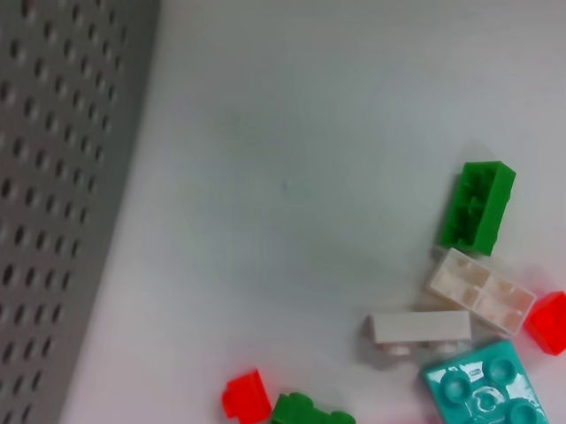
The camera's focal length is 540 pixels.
If the wrist turned the camera away from the green block at (x=478, y=208), would it be turning right or left? Answer in JSON.
=> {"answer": "left"}
If an object at the centre and the green block at (x=478, y=208) were listed from left to right, would the green block at (x=478, y=208) be listed after or before the centre object? Answer in JSON.
=> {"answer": "after"}
